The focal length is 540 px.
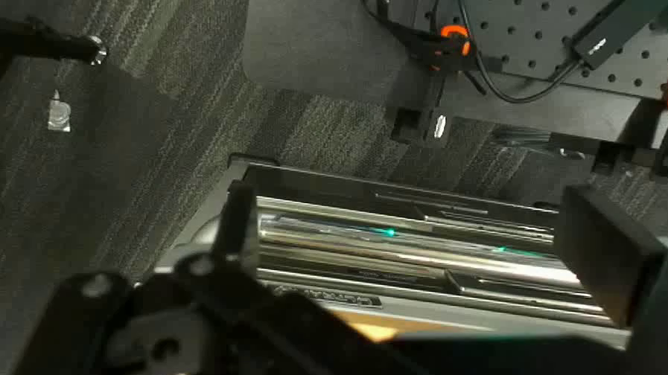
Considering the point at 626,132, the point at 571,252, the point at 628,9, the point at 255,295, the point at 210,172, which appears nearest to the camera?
the point at 255,295

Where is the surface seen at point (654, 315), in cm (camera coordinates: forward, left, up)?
(9.3, -5.4, -2.2)

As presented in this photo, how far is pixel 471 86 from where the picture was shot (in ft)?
1.498

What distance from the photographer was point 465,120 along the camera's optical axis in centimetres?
130.4

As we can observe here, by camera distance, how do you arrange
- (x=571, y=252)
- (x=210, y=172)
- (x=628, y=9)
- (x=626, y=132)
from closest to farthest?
(x=571, y=252) → (x=628, y=9) → (x=626, y=132) → (x=210, y=172)

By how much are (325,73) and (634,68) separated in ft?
0.827

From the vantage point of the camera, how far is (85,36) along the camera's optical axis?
1220mm

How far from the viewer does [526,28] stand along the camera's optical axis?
0.429 meters

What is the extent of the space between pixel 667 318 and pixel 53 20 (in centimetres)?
137.1

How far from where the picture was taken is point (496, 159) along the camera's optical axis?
4.379 feet

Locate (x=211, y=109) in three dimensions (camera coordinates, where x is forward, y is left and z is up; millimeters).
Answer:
(1274, 290, 185)

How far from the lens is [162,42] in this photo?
1233 millimetres

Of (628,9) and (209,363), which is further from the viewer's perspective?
(628,9)

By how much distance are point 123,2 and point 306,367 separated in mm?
1299

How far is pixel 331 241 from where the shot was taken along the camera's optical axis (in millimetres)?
496

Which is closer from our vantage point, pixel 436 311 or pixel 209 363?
pixel 209 363

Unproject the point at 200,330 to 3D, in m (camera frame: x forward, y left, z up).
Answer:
(0.106, 0.026, -0.028)

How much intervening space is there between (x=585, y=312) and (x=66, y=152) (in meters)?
1.191

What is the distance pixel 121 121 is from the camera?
1.271 m

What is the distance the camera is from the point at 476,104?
1.523 ft

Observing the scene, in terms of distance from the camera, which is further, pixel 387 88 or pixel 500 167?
pixel 500 167

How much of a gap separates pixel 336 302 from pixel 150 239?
1.034m

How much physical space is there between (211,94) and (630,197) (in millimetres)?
1063
